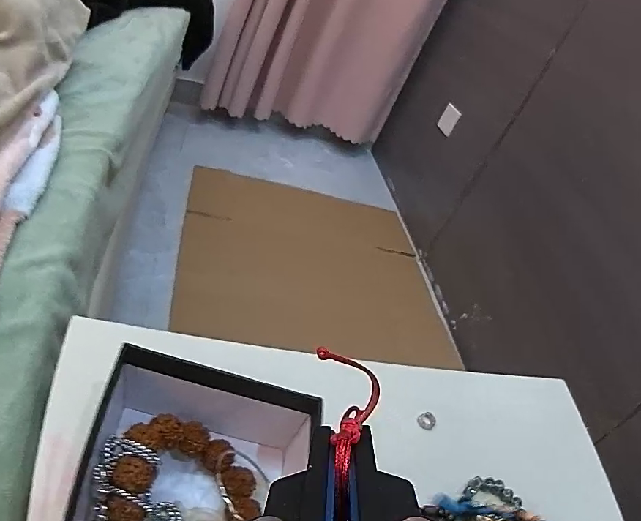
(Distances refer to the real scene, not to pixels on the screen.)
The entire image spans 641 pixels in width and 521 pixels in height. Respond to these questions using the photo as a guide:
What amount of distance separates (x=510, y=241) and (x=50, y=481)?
1005mm

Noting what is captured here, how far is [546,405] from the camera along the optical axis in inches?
14.26

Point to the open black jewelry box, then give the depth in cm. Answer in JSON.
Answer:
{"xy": [186, 472], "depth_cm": 21.3}

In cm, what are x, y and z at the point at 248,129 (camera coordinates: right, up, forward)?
(-26.6, 48.9, 160.8)

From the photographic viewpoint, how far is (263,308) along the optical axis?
3.156 feet

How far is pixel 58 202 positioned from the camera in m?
0.355

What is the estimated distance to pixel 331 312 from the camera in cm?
102.7

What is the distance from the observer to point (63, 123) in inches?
17.55

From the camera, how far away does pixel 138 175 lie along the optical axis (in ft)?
2.591

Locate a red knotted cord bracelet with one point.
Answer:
[353, 430]

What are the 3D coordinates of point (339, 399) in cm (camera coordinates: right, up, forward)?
(1.3, -9.4, 29.6)

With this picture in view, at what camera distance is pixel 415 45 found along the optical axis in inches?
58.00

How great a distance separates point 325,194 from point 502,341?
2.411 feet

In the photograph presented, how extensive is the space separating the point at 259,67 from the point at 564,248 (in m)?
1.120

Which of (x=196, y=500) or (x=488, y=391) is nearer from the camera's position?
(x=196, y=500)

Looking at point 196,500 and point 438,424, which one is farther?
point 438,424

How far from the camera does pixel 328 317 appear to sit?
1.011 metres

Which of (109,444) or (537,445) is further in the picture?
(537,445)

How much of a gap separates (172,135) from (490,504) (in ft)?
4.617
